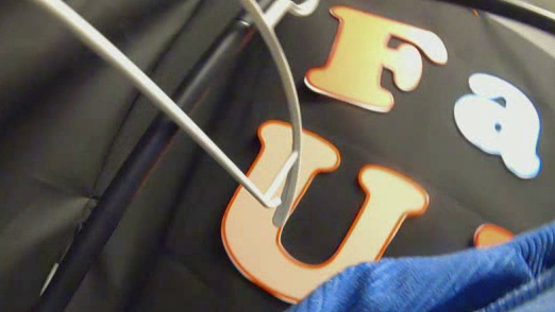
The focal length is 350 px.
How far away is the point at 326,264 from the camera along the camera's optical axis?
51.1cm

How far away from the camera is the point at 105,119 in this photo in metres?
0.62

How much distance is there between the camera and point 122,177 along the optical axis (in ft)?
0.57

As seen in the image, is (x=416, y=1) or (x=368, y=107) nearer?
(x=368, y=107)

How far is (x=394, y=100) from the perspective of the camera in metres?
0.63

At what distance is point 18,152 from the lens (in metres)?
0.43

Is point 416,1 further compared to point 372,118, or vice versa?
point 416,1

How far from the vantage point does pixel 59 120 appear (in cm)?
50.1

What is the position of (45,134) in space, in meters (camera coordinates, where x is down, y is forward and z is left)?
(-0.055, 0.479, 0.386)

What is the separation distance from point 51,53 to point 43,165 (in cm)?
22.6

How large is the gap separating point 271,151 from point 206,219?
183mm

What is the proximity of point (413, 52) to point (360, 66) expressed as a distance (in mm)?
143

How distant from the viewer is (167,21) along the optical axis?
27.34 inches

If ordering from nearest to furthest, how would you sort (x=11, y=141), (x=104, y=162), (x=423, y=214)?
1. (x=11, y=141)
2. (x=423, y=214)
3. (x=104, y=162)

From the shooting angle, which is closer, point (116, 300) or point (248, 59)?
point (116, 300)

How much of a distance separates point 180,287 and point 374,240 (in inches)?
13.98

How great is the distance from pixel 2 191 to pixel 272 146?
47.5cm

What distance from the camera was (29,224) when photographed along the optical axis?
490 mm

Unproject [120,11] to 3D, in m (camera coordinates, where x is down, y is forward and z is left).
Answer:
(-0.327, 0.548, 0.273)

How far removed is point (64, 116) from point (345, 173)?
0.50 meters

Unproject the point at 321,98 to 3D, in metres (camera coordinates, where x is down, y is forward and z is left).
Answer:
(-0.125, 0.642, -0.087)

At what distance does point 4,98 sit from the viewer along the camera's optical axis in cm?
38.0

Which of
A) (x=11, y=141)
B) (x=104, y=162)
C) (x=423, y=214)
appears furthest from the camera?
(x=104, y=162)
